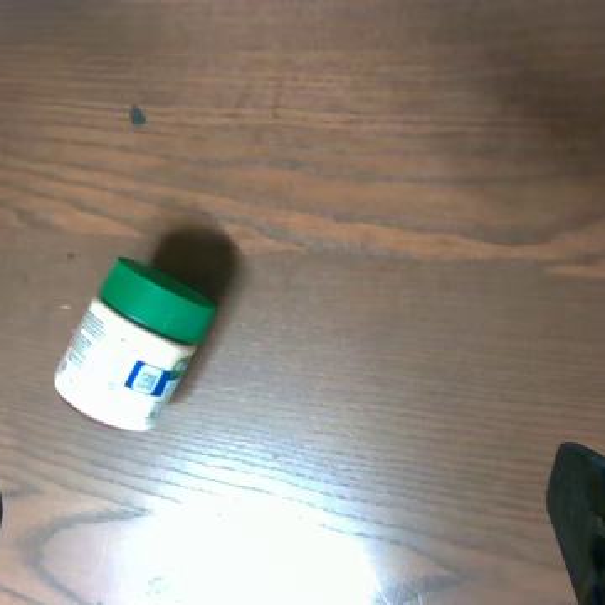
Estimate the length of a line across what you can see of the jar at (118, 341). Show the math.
Real span ≈ 6.3 cm
Edges: (82, 321), (183, 376)
Span in the image = √((183 − 82)² + (376 − 321)²) = 115 px
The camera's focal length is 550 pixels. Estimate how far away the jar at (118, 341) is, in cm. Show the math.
Distance from the camera = focal length × real span / span in the image = 550 × 6.3 / 115 = 30.1 cm
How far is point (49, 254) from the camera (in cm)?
37.9
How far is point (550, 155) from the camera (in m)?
0.310
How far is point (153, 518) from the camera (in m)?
0.352
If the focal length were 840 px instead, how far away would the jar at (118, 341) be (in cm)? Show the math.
Distance from the camera = focal length × real span / span in the image = 840 × 6.3 / 115 = 46.0 cm
